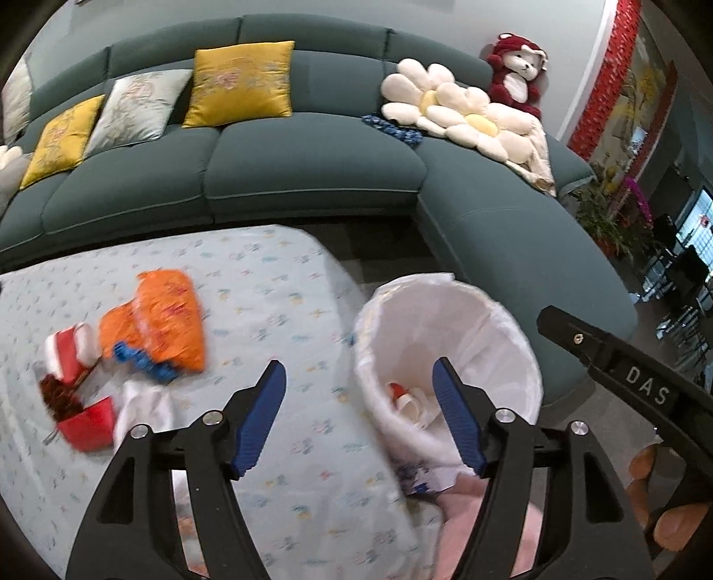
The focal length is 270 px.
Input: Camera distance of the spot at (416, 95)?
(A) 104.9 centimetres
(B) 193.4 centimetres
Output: A
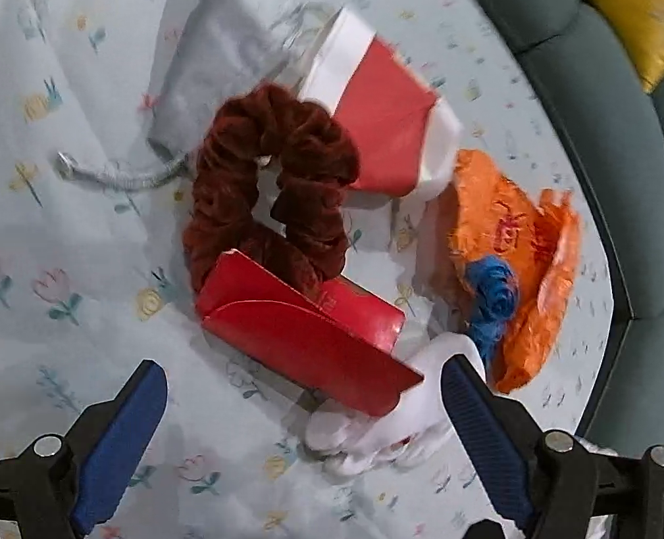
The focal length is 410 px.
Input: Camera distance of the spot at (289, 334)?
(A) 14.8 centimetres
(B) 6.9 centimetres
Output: A
